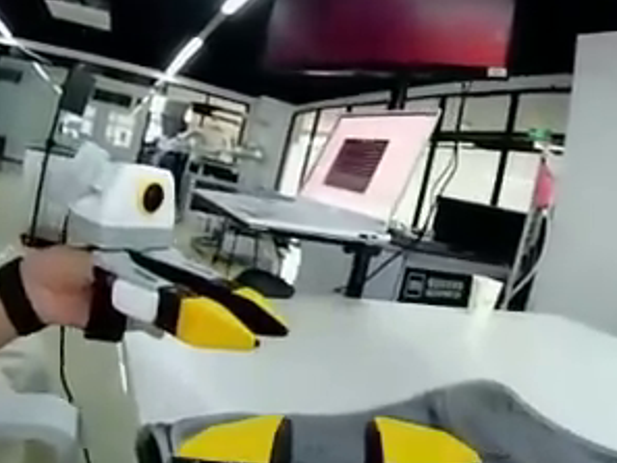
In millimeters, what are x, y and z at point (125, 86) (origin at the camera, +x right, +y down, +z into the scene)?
(-2477, -1944, 5322)

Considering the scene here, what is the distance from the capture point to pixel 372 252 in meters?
0.911

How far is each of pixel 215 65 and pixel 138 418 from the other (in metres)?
5.713

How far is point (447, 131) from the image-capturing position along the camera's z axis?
15.072 ft

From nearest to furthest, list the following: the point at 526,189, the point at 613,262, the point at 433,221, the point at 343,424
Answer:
the point at 343,424 < the point at 613,262 < the point at 526,189 < the point at 433,221

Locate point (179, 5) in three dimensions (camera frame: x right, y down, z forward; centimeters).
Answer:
(-137.2, -237.5, 403.8)

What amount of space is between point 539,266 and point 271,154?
3608 mm

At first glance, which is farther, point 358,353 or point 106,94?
point 106,94

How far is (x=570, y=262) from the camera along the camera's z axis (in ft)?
8.126

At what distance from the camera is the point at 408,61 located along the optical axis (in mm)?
712

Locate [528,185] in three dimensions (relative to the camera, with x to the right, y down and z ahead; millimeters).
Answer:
(1962, -398, 3550)

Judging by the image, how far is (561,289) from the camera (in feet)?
8.202

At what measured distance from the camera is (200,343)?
253 millimetres

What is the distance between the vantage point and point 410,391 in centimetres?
43.0

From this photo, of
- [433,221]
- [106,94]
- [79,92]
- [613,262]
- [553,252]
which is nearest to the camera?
[613,262]

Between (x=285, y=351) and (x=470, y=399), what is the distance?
207 millimetres

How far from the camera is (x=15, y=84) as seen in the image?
189.26 inches

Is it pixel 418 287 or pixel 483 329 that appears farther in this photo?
pixel 418 287

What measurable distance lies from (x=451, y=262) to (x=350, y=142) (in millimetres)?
1853

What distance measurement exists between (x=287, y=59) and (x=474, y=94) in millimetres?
3977

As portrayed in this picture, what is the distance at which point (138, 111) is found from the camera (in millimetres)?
5344

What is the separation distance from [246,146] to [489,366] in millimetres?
4966

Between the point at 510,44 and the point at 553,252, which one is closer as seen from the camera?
the point at 510,44
